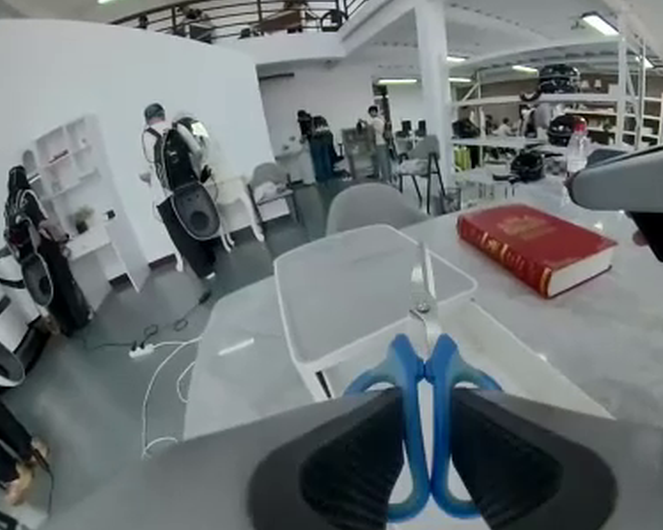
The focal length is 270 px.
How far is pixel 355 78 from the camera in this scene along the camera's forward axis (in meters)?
5.154

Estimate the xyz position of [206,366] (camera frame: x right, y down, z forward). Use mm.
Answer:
(-190, 146, 397)

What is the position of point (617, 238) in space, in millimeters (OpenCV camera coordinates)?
(589, -59, 353)

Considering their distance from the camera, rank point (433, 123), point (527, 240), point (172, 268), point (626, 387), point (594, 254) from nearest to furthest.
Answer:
point (626, 387)
point (594, 254)
point (527, 240)
point (433, 123)
point (172, 268)

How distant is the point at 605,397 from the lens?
0.510 ft

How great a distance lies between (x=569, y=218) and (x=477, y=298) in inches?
16.84

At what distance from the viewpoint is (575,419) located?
1.96 inches

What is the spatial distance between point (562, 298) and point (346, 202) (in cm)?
68.5

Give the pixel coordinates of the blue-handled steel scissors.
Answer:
[429, 362]

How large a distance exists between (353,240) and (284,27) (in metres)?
5.501

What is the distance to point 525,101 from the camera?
1.612 m

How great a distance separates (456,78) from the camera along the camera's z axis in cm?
366.0

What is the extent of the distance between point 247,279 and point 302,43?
4.021 m

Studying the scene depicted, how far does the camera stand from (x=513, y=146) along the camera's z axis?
1.958 m

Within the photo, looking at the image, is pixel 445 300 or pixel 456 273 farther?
pixel 456 273

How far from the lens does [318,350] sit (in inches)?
9.62

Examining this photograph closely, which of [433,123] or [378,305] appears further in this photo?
[433,123]

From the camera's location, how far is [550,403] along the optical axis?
0.165 m
